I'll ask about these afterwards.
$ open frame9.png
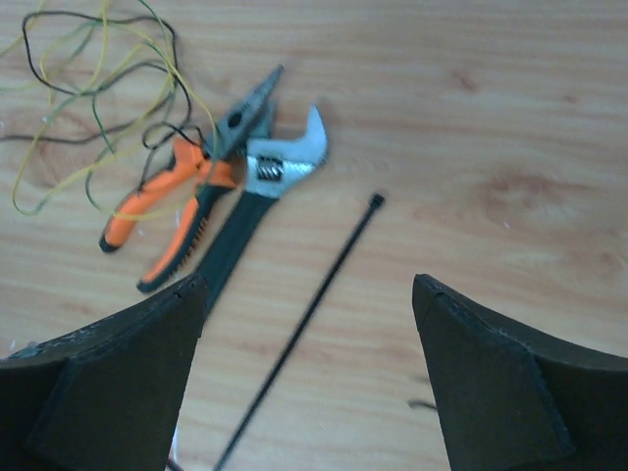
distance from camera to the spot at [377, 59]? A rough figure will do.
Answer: approximately 23 centimeters
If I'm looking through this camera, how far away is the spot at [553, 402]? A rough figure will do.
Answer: approximately 6 centimeters
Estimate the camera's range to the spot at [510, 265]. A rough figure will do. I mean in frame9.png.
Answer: approximately 21 centimeters
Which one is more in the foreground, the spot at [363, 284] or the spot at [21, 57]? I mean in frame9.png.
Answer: the spot at [363, 284]
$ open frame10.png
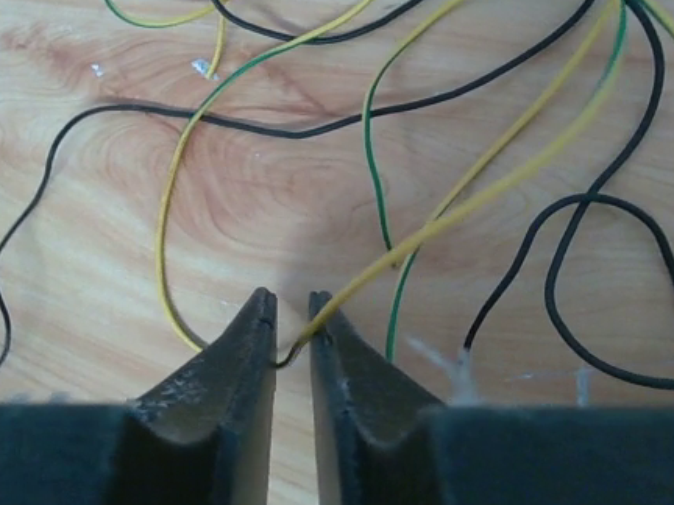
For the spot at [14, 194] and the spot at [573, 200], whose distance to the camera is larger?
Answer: the spot at [14, 194]
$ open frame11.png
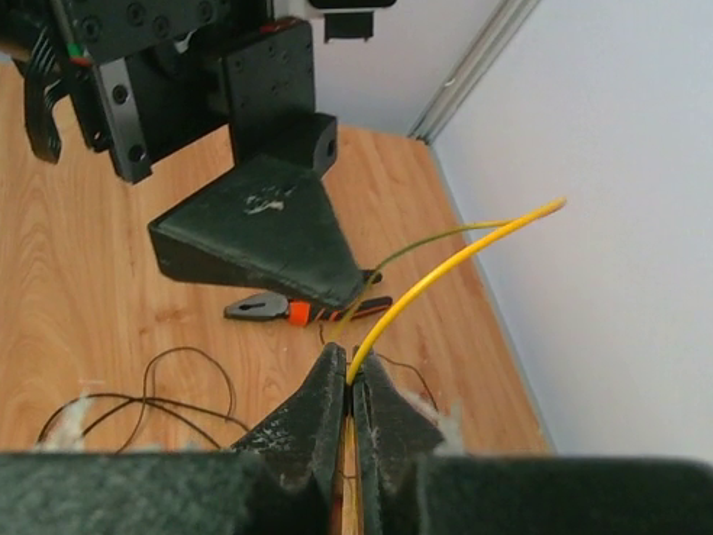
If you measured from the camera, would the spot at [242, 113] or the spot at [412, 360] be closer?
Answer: the spot at [242, 113]
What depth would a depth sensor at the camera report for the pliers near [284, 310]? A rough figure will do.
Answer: approximately 59 centimeters
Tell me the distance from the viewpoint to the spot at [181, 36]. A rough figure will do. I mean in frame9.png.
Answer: approximately 26 centimeters
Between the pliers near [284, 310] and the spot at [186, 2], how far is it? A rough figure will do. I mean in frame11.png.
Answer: approximately 43 centimeters
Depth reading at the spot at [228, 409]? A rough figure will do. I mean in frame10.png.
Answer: approximately 8 centimeters
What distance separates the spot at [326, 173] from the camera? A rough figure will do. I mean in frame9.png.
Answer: approximately 23 centimeters
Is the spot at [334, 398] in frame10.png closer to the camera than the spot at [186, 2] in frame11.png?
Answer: yes
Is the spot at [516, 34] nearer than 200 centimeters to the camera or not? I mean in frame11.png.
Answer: yes
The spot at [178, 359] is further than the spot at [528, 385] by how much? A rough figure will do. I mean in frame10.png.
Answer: approximately 3 centimeters
